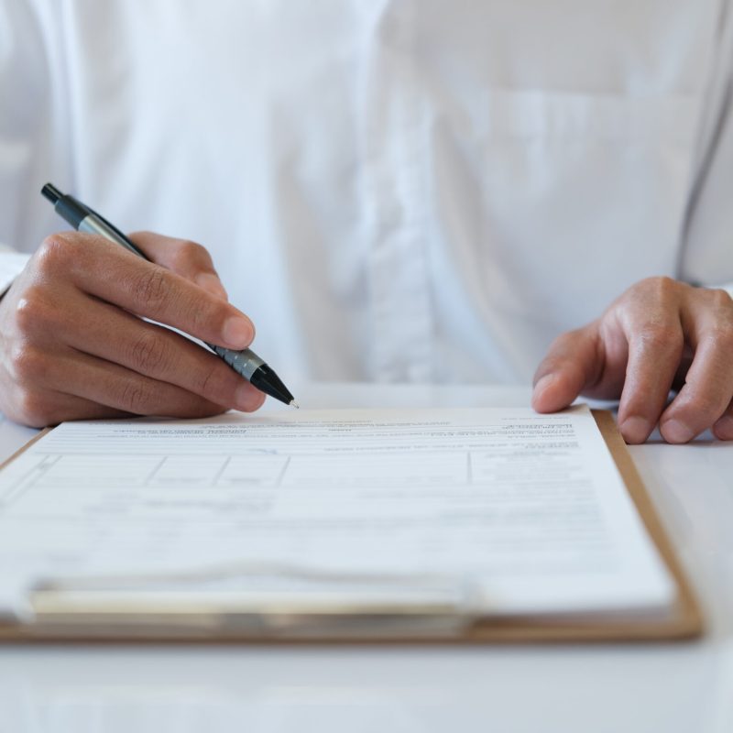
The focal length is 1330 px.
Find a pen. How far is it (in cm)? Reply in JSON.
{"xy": [114, 235], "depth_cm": 51.8}
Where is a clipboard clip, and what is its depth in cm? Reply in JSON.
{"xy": [259, 606], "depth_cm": 34.4}
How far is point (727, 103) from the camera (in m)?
0.643
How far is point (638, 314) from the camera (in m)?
0.495
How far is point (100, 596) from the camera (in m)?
0.348
